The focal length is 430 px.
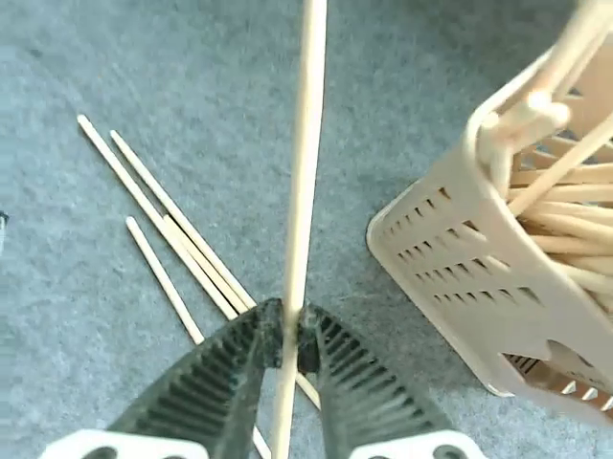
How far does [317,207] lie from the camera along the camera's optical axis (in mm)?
288

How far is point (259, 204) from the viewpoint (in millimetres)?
284

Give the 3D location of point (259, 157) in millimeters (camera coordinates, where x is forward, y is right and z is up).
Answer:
(290, -39, 49)

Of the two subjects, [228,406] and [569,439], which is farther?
[569,439]

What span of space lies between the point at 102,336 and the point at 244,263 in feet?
0.309

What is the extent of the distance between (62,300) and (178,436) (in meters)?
0.224

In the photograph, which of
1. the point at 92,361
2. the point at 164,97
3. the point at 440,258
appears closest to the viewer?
the point at 440,258

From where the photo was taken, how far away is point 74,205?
0.272 m

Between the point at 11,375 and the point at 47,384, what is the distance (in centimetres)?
2.2

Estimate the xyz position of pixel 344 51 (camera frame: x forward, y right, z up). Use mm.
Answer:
(310, 19, 128)

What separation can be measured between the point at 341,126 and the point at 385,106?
1.40 inches

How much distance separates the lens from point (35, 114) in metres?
0.280

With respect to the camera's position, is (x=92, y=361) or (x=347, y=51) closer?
(x=92, y=361)

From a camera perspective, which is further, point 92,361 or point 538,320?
point 92,361

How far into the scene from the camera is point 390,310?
28.0 centimetres

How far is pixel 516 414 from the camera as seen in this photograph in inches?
10.83

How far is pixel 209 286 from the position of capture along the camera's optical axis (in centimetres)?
26.9

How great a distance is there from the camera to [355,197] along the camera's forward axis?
292mm

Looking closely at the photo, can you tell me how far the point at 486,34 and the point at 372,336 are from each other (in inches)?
9.35

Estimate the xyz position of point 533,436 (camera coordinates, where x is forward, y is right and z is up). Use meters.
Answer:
(0.273, 0.136, -0.131)

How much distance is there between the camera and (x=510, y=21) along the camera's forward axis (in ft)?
1.076

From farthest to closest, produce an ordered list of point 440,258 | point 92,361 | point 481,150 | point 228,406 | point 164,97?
point 164,97 > point 92,361 > point 440,258 > point 481,150 > point 228,406

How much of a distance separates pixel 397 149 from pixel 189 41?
16.2 centimetres
